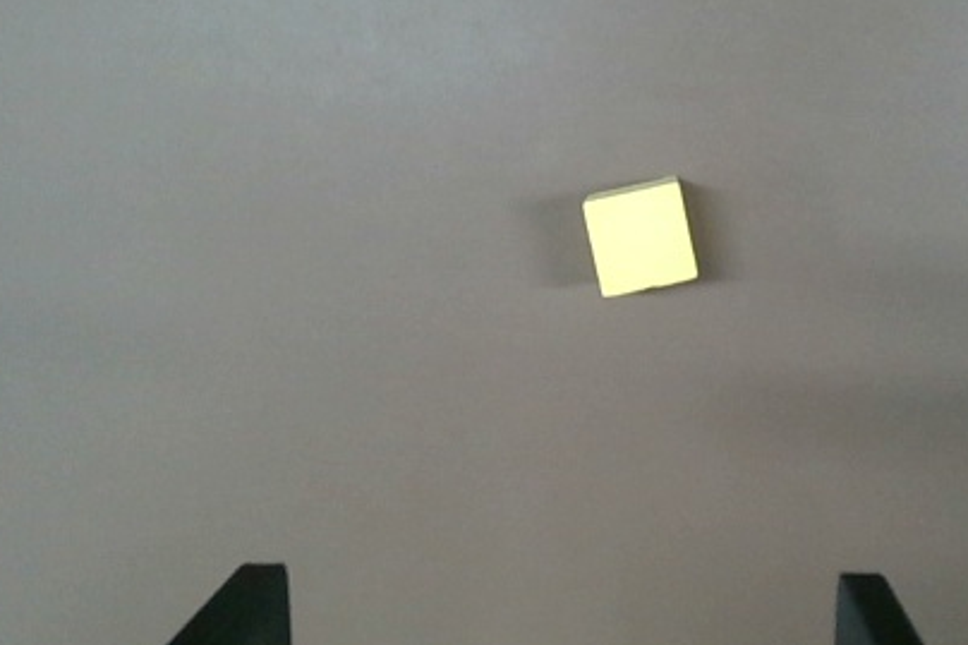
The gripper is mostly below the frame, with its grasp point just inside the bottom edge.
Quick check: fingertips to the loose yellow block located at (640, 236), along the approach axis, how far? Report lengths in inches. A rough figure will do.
16
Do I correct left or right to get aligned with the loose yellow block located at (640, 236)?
right
